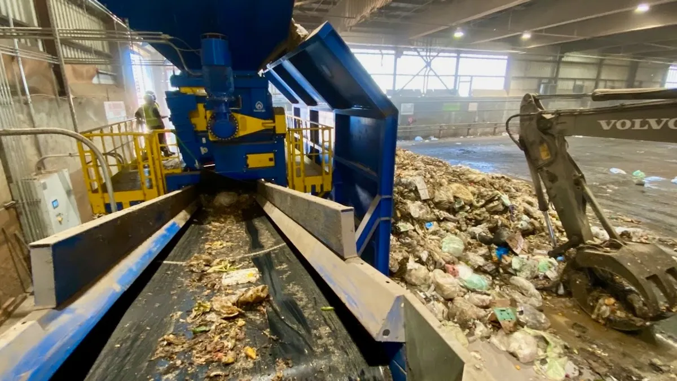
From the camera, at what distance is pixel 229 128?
10.6ft

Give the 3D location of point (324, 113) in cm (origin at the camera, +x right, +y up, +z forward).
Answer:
(-23, 130, 521)

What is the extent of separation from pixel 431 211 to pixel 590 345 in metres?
2.70

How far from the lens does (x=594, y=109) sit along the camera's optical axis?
3.15 metres

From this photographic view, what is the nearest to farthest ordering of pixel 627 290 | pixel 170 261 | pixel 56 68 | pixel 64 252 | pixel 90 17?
pixel 64 252 → pixel 170 261 → pixel 627 290 → pixel 56 68 → pixel 90 17

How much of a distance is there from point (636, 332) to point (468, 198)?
2913 mm

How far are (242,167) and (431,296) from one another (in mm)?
2632

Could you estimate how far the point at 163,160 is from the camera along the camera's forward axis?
15.8 feet

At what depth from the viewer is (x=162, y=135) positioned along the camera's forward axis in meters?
5.98

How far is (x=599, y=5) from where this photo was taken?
344 inches

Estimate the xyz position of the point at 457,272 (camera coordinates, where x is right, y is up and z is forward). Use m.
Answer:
(1.50, -1.04, 3.92)

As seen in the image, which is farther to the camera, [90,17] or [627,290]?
[90,17]

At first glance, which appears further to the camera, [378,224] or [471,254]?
[471,254]

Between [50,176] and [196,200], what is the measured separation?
2.65 meters

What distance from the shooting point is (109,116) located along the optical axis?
7.64 meters

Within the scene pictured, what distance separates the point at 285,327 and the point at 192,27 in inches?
114

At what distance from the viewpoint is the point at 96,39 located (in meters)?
3.50

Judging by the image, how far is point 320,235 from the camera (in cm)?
203

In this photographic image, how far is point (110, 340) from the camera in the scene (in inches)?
54.9

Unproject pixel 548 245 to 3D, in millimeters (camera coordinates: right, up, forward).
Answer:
(3248, -857, 4801)

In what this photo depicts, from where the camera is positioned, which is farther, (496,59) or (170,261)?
(496,59)

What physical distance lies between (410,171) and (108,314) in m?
5.49

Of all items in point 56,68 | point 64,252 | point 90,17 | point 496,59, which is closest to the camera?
point 64,252
